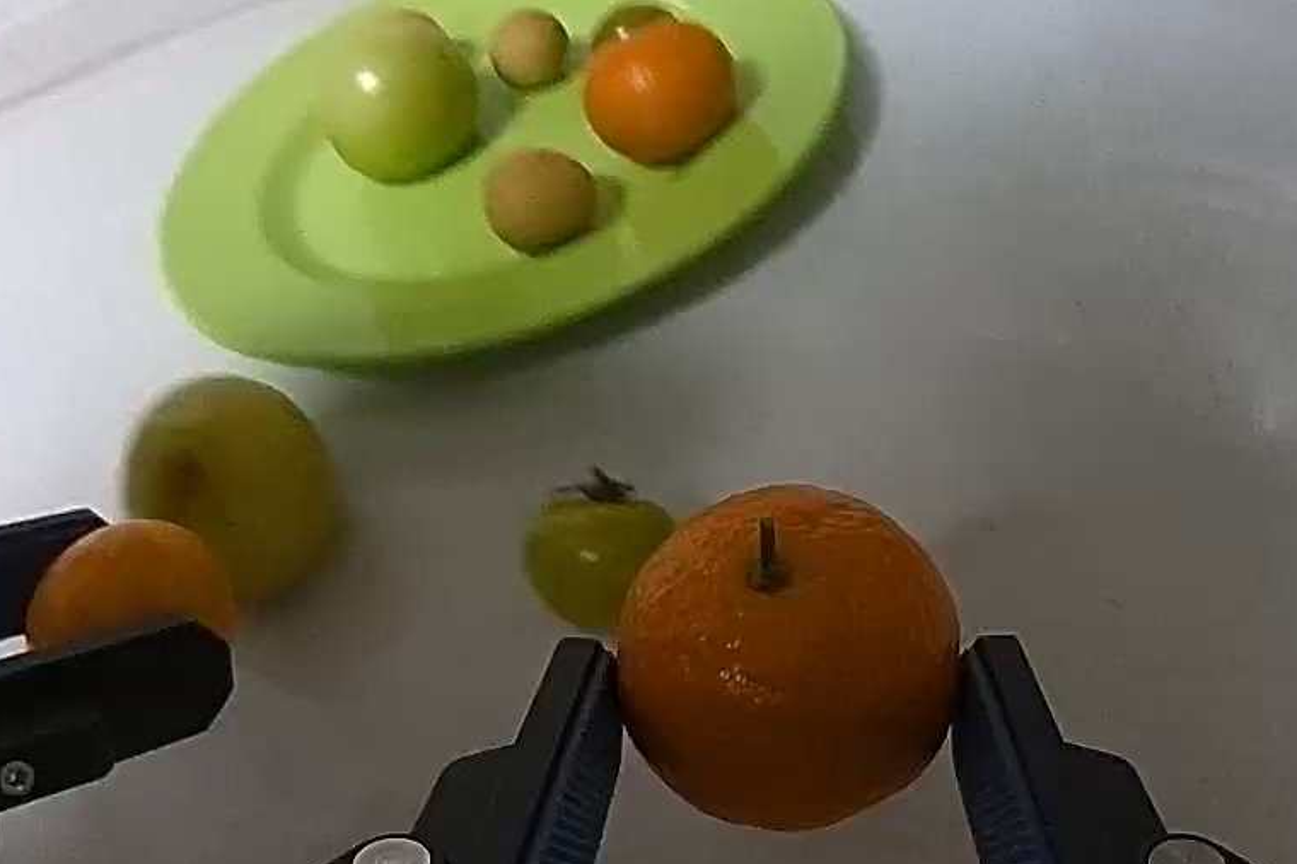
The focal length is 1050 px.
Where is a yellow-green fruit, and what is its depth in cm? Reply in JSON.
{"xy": [226, 458], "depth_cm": 18.5}
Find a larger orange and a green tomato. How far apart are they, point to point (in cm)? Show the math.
Larger orange: at (785, 636), depth: about 10.4 cm
Green tomato: at (586, 543), depth: about 18.5 cm
Difference in the image plane: about 3.6 cm
Depth difference = 18.5 - 10.4 = 8.1 cm
Straight-line distance = sqrt(difference in the image plane^2 + depth difference^2) = sqrt(3.6^2 + 8.1^2) = 8.9 cm
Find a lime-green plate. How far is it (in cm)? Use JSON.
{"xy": [292, 258], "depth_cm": 28.0}
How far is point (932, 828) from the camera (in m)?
0.166
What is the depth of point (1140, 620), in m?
0.186
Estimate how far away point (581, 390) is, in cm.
24.3
